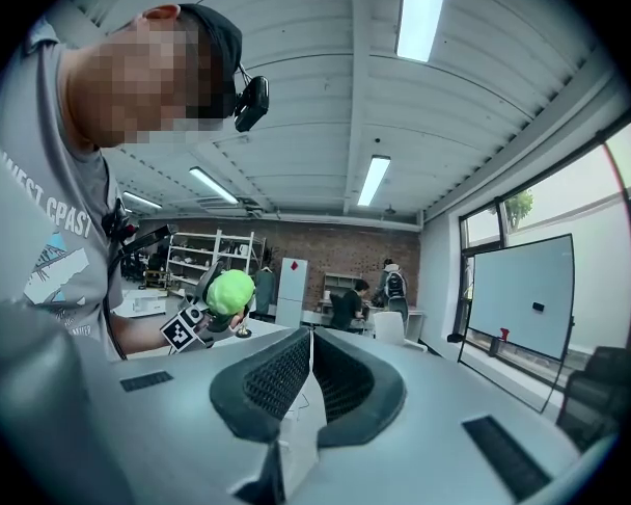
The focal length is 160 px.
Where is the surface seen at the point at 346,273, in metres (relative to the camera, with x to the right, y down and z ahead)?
(0.710, 0.493, 3.592)

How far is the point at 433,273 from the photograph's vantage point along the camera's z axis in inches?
108.76

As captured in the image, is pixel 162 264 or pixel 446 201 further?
pixel 162 264

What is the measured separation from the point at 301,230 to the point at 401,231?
2435 mm

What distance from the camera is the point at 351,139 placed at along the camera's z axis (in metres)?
1.411

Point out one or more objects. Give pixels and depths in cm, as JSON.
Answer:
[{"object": "cabbage", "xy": [231, 293], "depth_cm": 24.9}]

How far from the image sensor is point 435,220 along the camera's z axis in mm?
2808

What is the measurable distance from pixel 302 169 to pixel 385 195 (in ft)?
5.293

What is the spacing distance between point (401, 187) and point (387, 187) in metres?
0.231

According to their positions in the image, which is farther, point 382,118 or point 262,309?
point 262,309

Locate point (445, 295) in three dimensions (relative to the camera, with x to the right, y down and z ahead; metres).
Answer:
(2.301, 0.750, 2.286)

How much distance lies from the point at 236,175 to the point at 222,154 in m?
0.486

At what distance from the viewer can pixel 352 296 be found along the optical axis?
247.5 centimetres

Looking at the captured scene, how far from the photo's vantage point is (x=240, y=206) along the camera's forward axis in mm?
3584

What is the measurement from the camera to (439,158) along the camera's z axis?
5.075 ft

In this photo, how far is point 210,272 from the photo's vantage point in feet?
0.918

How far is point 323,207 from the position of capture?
3754mm

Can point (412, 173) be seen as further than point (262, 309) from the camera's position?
No
